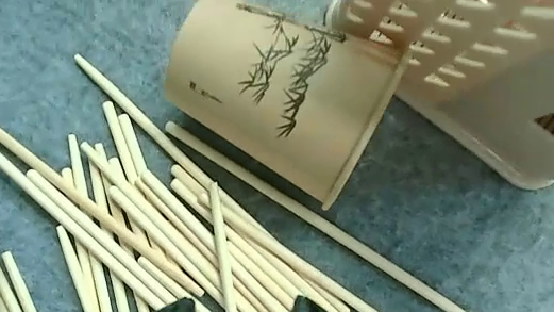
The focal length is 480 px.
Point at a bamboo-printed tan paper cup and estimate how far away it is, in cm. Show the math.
Pixel: (292, 92)
Opposite edges: (180, 32), (371, 134)
Size in the image = sqrt((371 - 180)**2 + (134 - 32)**2) = 217 px
True size ~ 8.7 cm
Distance = focal length * true size / size in the image = 480 * 8.7 / 217 = 19.2 cm
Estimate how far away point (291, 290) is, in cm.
24.3
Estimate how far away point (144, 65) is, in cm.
24.9
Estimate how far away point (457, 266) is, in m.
0.25
